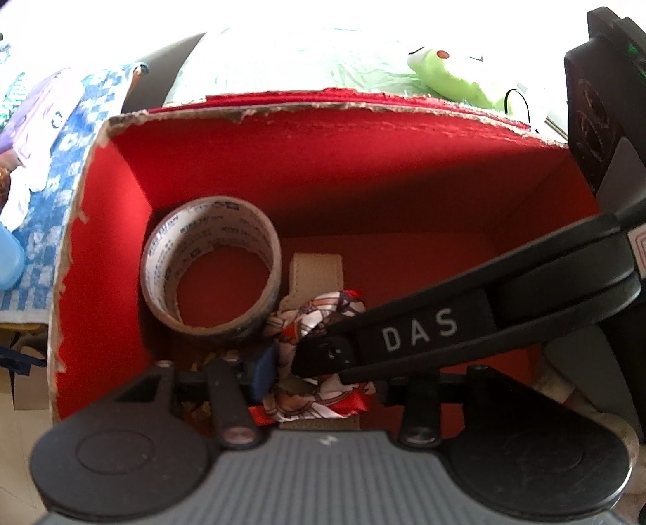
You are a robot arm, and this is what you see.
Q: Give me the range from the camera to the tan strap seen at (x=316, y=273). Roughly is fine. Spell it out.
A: Seventeen centimetres
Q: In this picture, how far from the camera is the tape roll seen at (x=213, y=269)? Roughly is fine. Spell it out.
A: Twenty-two centimetres
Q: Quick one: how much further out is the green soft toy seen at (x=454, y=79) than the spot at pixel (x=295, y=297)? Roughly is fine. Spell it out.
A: Fourteen centimetres
